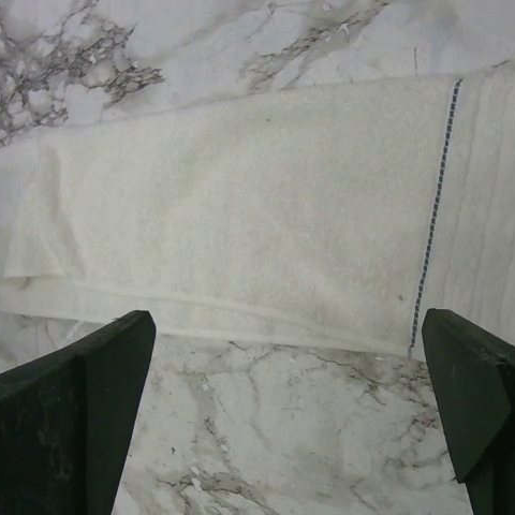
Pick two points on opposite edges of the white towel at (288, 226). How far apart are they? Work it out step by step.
True span ≈ 16.3 cm
Edge pixels: (278, 343), (301, 90)
Span in the image = √((301 - 278)² + (343 - 90)²) = 254 px
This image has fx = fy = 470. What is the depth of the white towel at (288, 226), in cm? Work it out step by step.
Depth = focal length · true span / span in the image = 470 · 16.3 / 254 = 30.2 cm
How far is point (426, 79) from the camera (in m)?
0.25
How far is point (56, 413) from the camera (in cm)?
9.0
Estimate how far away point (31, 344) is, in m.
0.46
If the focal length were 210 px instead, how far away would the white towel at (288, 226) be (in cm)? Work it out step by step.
Depth = focal length · true span / span in the image = 210 · 16.3 / 254 = 13.5 cm
